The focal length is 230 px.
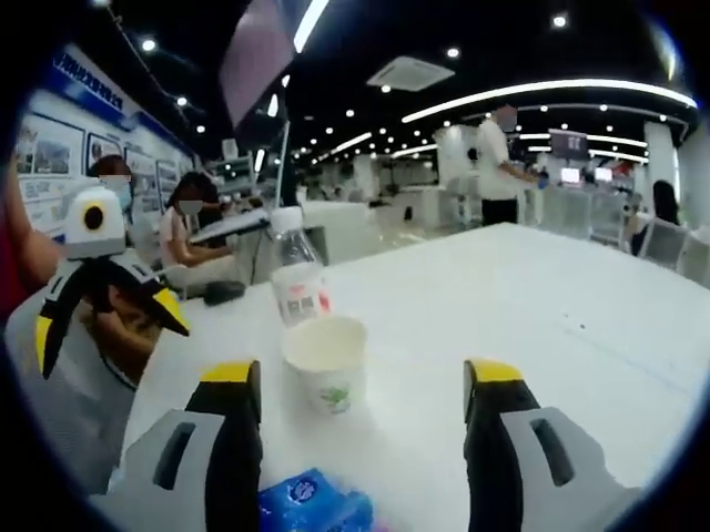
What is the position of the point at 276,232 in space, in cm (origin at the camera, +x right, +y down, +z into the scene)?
(-8.1, -2.9, 21.9)

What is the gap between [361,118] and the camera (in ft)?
15.063

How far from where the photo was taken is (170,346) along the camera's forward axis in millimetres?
280

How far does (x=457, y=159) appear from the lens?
4.532m

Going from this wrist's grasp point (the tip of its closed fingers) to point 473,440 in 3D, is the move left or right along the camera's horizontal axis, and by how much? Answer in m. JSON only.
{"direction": "right", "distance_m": 0.031}

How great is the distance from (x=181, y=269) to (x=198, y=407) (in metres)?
1.455

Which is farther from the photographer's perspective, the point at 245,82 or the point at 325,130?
the point at 325,130

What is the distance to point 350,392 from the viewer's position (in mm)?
170

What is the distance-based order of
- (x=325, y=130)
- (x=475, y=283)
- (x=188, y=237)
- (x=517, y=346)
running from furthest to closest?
(x=325, y=130) → (x=188, y=237) → (x=475, y=283) → (x=517, y=346)

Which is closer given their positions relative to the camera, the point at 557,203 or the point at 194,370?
the point at 194,370

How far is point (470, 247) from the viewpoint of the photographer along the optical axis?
61.7 centimetres

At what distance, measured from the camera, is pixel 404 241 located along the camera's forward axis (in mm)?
3650

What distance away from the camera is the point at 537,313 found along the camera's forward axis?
27.8 cm

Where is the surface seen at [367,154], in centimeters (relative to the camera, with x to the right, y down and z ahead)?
(17.5, -237.2, 483.3)

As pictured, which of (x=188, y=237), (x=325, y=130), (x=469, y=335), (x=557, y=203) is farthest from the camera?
(x=325, y=130)

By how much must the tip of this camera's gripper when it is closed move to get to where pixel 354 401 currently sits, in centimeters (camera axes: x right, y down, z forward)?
(-1.6, 6.9, 5.6)

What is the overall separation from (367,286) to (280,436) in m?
0.324

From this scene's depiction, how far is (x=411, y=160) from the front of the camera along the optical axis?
192.37 inches

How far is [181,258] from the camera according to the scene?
114.2 cm

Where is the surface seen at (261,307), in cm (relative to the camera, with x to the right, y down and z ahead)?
(-18.2, 8.5, 40.4)

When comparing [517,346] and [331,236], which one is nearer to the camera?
[517,346]

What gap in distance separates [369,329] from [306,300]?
4.86 inches

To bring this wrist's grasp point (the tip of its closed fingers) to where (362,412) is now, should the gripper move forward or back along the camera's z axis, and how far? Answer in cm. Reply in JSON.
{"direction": "forward", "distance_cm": 5.8}

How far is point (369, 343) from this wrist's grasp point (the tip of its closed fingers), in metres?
0.167

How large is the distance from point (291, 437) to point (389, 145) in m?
5.477

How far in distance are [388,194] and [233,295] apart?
4.968 meters

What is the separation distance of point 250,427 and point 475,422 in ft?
0.284
